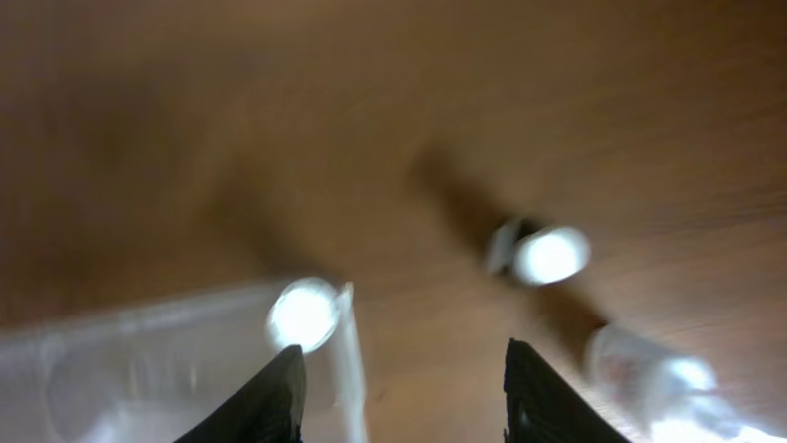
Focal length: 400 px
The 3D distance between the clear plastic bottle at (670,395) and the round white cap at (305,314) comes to 222 millimeters.
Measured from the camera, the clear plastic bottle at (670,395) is 238 millimeters away.
